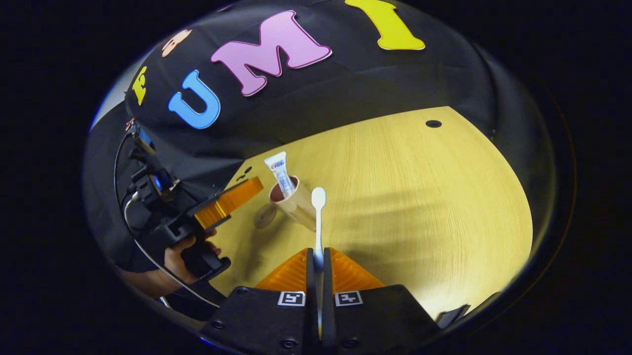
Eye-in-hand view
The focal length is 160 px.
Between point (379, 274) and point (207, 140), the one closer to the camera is point (379, 274).
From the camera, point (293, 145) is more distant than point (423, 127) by 34.6 centimetres.
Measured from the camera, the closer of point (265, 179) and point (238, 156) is point (265, 179).
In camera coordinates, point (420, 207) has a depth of 24.3 centimetres.
